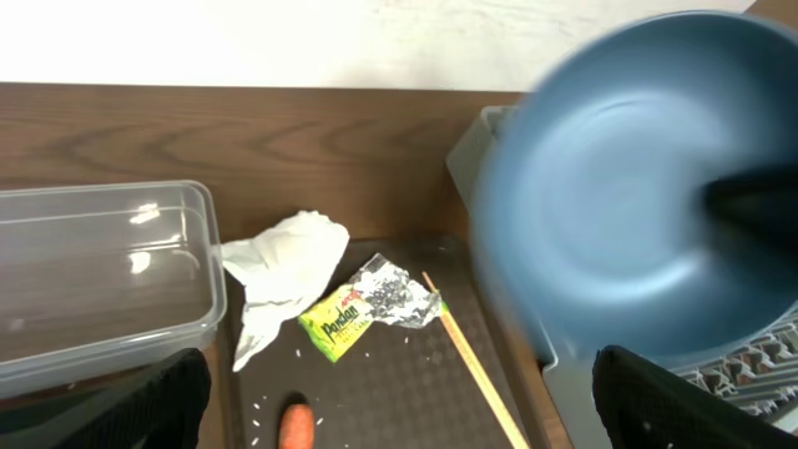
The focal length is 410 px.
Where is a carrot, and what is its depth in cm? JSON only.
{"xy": [297, 425], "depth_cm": 34.4}
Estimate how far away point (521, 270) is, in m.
0.23
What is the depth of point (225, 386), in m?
0.36
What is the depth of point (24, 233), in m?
0.33
